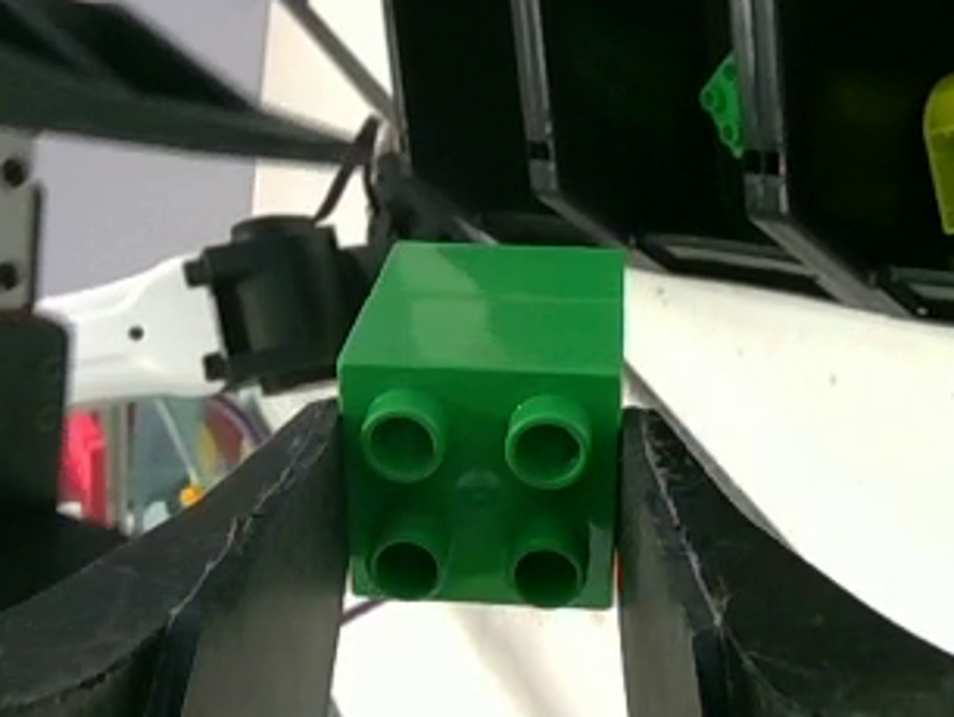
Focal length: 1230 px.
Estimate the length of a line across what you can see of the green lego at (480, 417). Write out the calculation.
True size ≈ 5.1 cm
Endpoints: (474, 602), (486, 244)
Apparent size = √((486 − 474)² + (602 − 244)²) = 358 px
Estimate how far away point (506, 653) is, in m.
0.73
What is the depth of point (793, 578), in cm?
9.0
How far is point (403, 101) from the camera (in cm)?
54.9
